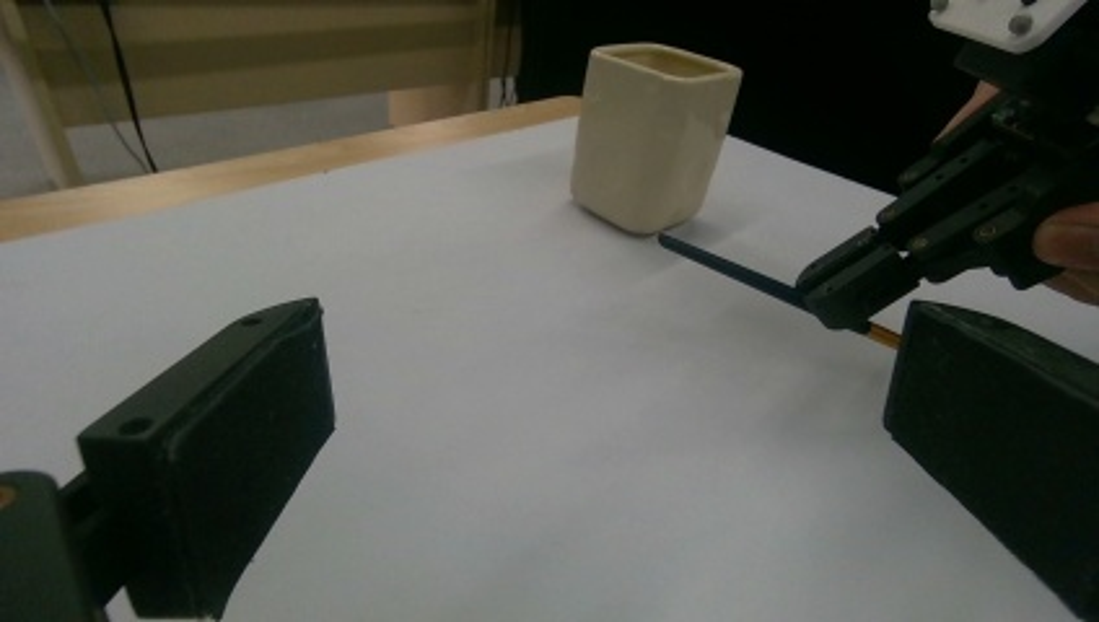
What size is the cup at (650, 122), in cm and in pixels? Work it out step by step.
Real size ≈ 13.3 cm
Edges: (622, 228), (670, 48)
Size in pixels = sqrt((670 - 622)^2 + (228 - 48)^2) = 186 px
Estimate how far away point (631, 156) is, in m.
0.36
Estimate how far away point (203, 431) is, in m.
0.06
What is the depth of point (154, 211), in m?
0.34
